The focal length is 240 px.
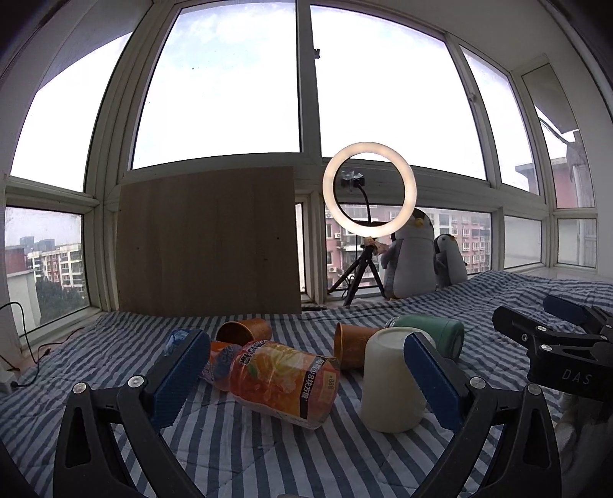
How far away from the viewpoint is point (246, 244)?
601 millimetres

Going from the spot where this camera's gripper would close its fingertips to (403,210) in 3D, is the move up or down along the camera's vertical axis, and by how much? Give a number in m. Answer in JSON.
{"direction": "up", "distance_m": 0.165}

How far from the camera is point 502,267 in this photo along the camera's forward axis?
0.862 m

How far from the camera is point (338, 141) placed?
2.394ft

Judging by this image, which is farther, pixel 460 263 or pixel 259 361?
pixel 460 263

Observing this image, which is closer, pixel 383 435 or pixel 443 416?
pixel 443 416

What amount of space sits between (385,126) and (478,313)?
2.354ft

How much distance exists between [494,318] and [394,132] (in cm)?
85.4

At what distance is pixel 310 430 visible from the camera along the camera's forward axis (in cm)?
19.7

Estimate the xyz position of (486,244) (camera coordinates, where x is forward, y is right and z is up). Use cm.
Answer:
(89.8, 86.5, 8.5)

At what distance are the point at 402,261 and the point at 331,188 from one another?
30.7 cm

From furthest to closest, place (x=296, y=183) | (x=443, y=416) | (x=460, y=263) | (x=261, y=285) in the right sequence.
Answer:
1. (x=460, y=263)
2. (x=296, y=183)
3. (x=261, y=285)
4. (x=443, y=416)

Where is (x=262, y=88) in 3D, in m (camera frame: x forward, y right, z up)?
(0.637, -0.156, 0.593)

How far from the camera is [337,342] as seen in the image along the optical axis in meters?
0.348

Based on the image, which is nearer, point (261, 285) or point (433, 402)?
point (433, 402)

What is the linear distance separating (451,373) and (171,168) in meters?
0.785

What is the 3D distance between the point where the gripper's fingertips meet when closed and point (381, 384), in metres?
0.116

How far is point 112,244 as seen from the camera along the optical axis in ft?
1.911

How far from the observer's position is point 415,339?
100 millimetres

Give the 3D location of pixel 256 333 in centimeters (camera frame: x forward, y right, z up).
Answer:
(34.4, -7.8, -10.9)

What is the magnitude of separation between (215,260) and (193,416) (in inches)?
17.25

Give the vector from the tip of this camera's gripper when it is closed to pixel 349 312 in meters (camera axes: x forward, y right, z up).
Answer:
(0.441, 0.104, -0.091)

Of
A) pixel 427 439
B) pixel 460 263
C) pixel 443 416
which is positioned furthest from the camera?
pixel 460 263

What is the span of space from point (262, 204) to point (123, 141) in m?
0.589

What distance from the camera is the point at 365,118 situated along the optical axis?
0.737 m

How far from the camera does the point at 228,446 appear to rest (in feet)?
0.545

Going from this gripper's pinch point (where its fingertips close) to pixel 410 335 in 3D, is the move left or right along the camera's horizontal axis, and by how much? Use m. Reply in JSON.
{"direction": "right", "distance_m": 0.051}
